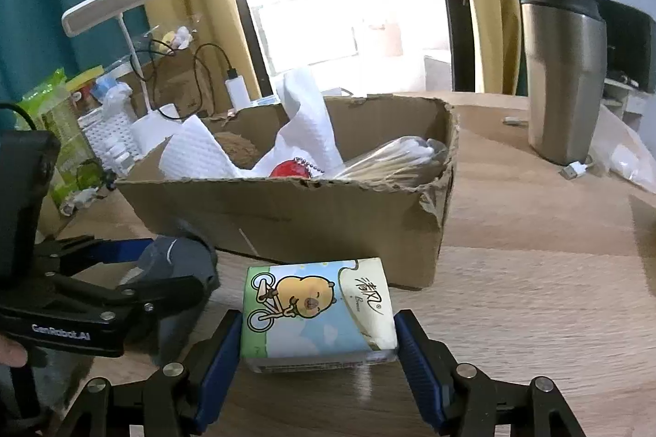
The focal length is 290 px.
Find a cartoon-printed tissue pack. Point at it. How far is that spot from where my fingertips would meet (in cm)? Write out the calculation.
Where the fingertips would meet: pixel (320, 317), depth: about 12.9 cm
Cartoon-printed tissue pack: pixel (319, 315), depth: about 10.9 cm
Forward = object depth - fingertip depth = 10.9 - 12.9 = -2.0 cm
Right of the fingertips: about -0.1 cm
Down from the fingertips: about -0.6 cm
Total distance = sqrt(forward^2 + right^2 + down^2) = sqrt((-2.0)^2 + (-0.1)^2 + (-0.6)^2) = 2.1 cm
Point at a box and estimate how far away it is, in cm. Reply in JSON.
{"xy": [305, 223], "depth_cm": 13.3}
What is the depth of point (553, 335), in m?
0.103
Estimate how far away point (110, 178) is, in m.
0.390
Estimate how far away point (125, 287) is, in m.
0.121
